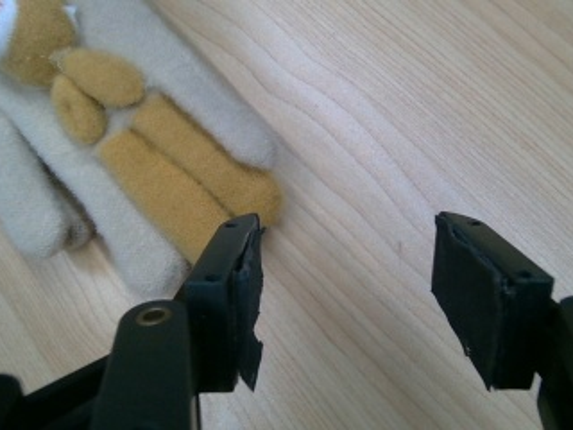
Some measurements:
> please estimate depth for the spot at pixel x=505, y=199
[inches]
around 6.6 in
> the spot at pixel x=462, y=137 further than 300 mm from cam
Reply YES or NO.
NO
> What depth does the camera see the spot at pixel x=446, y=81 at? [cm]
around 18.4 cm
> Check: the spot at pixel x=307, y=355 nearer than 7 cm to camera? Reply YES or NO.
NO
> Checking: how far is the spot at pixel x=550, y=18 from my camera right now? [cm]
around 18.8 cm
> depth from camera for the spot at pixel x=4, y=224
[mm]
around 165 mm
